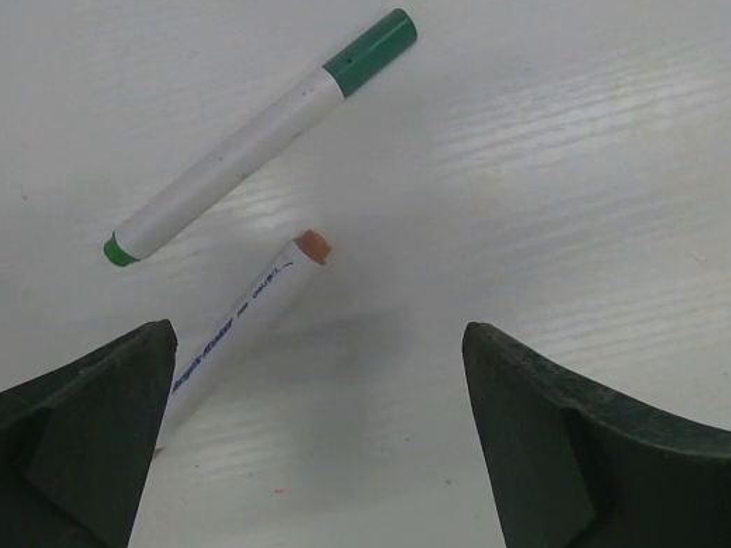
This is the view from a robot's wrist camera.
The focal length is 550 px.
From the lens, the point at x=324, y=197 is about 18.4 cm away.
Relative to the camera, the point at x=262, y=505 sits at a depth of 19.9 cm.
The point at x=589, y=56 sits 18.3 cm from the camera.
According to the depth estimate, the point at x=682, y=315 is 19.9 cm from the camera.
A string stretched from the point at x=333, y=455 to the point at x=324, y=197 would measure 9.2 cm.
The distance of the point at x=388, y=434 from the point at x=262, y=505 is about 5.3 cm.
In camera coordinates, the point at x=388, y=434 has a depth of 19.8 cm.
